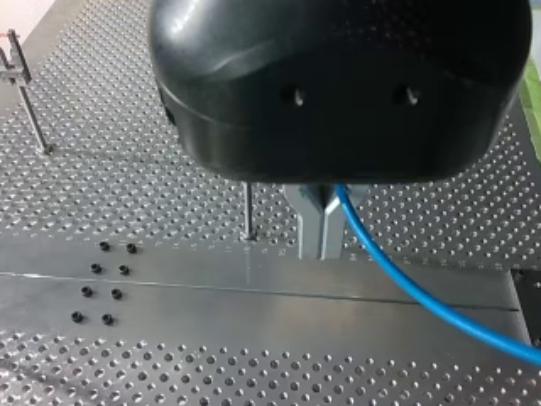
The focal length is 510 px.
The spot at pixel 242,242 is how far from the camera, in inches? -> 23 in
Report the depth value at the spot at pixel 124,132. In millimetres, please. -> 714 mm
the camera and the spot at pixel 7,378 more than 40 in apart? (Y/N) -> N
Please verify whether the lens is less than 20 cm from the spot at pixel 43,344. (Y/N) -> N
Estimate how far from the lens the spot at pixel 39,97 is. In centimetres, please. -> 76 cm
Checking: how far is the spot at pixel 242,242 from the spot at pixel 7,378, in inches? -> 10 in
